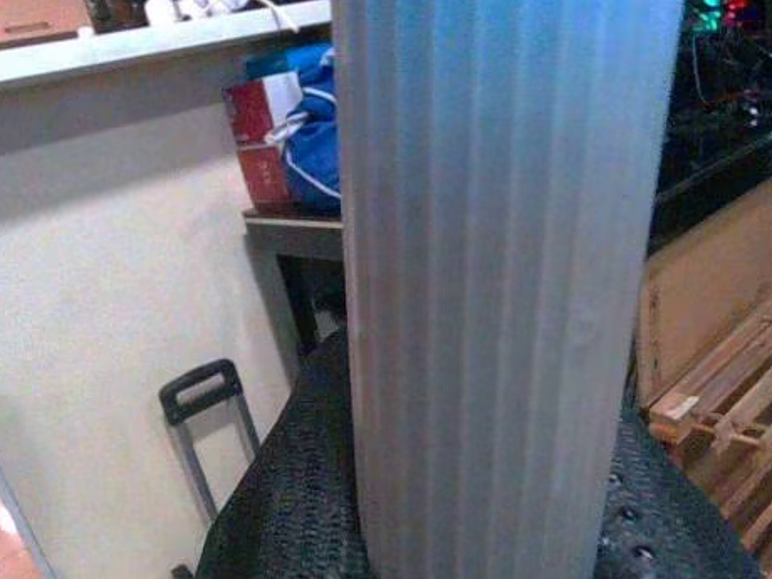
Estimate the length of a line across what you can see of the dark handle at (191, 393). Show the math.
Actual size ≈ 13.6 cm
Opposite edges: (164, 407), (235, 372)
Apparent size = √((235 − 164)² + (407 − 372)²) = 79 px
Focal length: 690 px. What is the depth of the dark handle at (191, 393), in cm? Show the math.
Depth = focal length × actual size / apparent size = 690 × 13.6 / 79 = 118.8 cm
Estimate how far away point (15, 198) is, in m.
1.028
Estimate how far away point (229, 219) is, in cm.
124.8
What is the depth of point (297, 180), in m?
1.037
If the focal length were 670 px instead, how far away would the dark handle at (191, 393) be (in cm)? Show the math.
Depth = focal length × actual size / apparent size = 670 × 13.6 / 79 = 115.3 cm
